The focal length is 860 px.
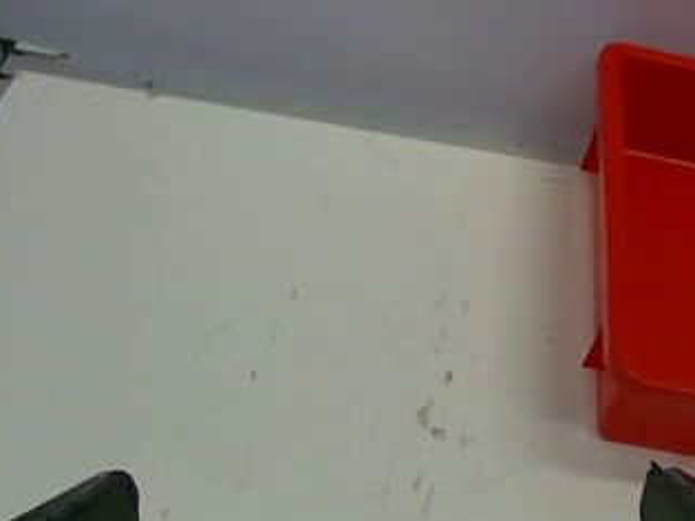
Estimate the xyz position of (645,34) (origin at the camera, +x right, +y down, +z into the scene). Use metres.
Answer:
(0.204, -0.155, 0.584)

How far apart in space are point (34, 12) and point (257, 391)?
1.157ft

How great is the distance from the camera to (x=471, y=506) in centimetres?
42.1

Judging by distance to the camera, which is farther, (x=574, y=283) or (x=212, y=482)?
(x=574, y=283)

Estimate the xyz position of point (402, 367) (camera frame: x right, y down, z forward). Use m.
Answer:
(0.031, 0.060, 0.478)

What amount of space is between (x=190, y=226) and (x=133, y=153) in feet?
0.250

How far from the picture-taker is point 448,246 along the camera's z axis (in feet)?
1.794

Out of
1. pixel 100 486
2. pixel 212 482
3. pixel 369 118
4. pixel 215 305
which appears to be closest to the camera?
pixel 100 486

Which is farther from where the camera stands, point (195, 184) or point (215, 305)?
point (195, 184)

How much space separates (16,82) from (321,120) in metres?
0.206

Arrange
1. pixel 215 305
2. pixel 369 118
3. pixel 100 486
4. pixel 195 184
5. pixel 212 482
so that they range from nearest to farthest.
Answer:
pixel 100 486, pixel 212 482, pixel 215 305, pixel 195 184, pixel 369 118

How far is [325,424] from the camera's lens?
0.448 m

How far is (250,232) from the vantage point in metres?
0.542

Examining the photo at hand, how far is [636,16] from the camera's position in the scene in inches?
22.71

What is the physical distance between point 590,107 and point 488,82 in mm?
77

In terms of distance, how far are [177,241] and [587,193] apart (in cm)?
27.9

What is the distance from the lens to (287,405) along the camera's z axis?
456mm

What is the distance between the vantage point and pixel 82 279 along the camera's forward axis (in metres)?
0.506

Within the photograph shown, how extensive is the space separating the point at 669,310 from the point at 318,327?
22.0cm

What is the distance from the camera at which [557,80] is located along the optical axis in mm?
619

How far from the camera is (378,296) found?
1.683 ft

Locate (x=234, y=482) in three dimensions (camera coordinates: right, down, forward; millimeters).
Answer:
(-55, 109, 422)

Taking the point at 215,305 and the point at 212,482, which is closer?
the point at 212,482
